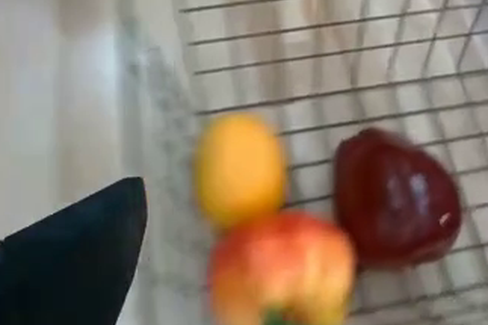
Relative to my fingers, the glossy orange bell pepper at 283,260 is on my left.
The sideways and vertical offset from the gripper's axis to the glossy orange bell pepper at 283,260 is 0.02 m to the left and 0.09 m down.
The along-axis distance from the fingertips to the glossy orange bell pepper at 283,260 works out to 0.11 m.
